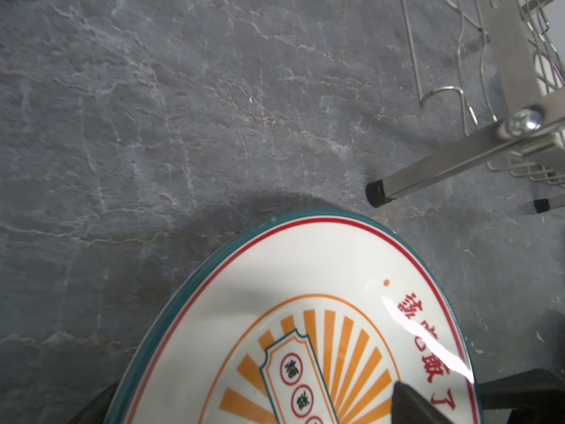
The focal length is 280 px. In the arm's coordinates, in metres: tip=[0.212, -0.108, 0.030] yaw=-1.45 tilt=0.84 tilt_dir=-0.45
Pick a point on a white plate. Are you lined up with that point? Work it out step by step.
White plate: pixel (276, 350)
Where the gripper would land, going straight down: (233, 384)
Gap right in the image ≈ 0.020 m
Gap up in the image ≈ 0.010 m
Image right, in the arm's axes = (cos(yaw), sin(yaw)) = (cos(-1.45), sin(-1.45)) = (0.121, -0.993)
Image up, in the arm's axes = (-sin(yaw), cos(yaw)) = (0.993, 0.121)
Move = gap right · image right + gap up · image up = 0.020 · (0.121, -0.993) + 0.010 · (0.993, 0.121) = (0.012, -0.019) m
Target = tip + move = (0.212, -0.108) + (0.012, -0.019) = (0.224, -0.127) m
Distance to move = √(0.012² + (-0.019)²) = 0.022 m
Lined up (within 0.02 m)? 0.022 ≥ 0.02, so no
